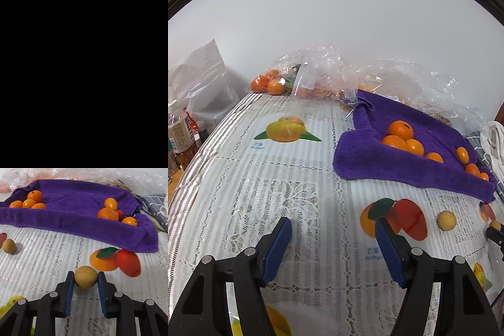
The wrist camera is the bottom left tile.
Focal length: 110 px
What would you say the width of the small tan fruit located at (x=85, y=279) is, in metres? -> ~0.025 metres
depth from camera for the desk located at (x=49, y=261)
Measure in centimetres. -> ~14.6 centimetres
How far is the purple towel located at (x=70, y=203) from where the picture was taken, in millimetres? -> ~247 millimetres
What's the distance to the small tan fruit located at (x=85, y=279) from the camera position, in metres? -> ~0.105 metres
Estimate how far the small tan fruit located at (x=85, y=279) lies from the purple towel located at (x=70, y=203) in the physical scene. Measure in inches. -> ~8.1 inches
